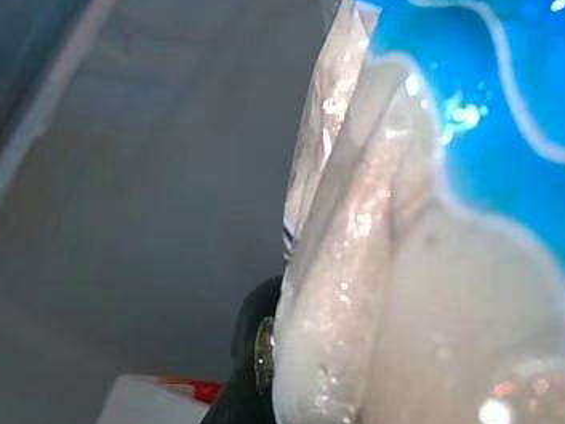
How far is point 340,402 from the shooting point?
0.061 meters

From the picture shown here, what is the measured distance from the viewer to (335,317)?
63 mm

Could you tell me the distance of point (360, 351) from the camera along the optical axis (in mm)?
61

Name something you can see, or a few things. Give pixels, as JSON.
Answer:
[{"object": "bag", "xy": [546, 250]}]

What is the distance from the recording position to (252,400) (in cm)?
6.9

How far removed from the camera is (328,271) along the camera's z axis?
0.214 ft
